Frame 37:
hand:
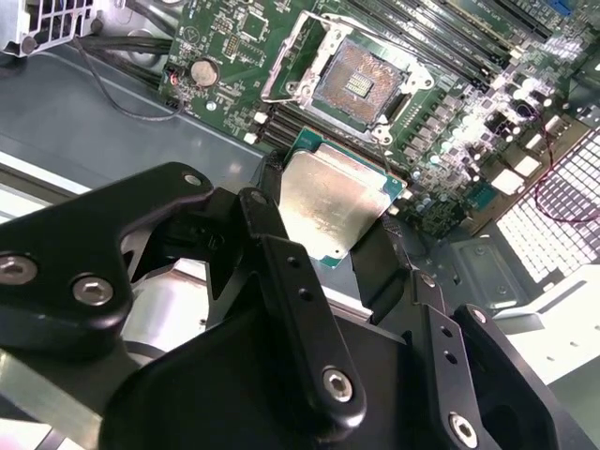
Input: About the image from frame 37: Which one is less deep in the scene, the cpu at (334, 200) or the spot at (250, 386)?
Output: the spot at (250, 386)
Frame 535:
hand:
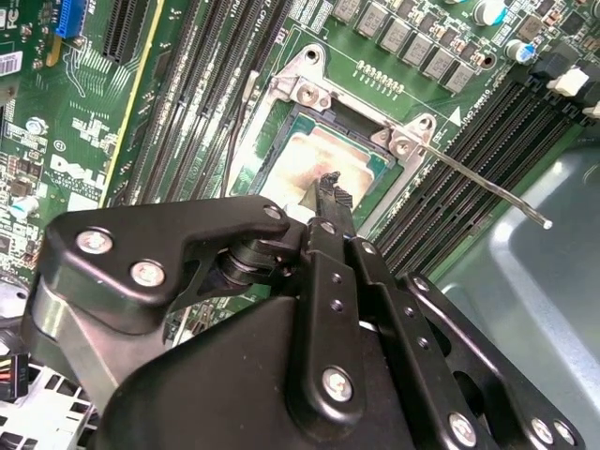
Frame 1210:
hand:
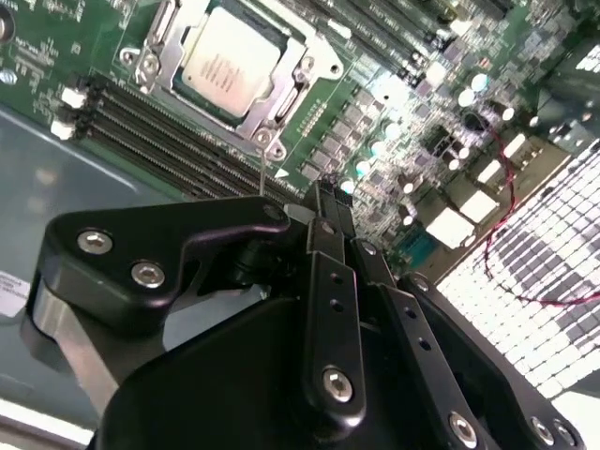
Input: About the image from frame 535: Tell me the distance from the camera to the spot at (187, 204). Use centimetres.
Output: 9.8 cm
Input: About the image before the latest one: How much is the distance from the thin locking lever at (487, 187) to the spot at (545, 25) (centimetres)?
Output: 6.7 cm
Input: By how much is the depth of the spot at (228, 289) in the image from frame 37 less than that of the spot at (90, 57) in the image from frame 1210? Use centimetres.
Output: 9.5 cm
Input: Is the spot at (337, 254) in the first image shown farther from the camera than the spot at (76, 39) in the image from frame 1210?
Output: nope
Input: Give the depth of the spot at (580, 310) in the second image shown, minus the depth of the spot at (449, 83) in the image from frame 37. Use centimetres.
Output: -15.9 cm
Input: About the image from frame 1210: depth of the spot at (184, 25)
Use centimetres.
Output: 18.1 cm
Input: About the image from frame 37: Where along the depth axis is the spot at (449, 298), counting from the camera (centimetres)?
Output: 29.8 cm
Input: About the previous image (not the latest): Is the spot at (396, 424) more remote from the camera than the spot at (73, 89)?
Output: nope
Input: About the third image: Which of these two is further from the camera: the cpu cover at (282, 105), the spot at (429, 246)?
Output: the spot at (429, 246)
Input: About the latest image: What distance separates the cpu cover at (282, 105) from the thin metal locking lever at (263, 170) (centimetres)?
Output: 3.9 cm
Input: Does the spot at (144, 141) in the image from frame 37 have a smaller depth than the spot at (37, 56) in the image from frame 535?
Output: nope
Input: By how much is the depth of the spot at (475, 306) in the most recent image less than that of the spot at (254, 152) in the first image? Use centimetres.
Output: 5.5 cm
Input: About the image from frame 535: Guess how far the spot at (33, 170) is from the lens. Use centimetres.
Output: 17.2 cm
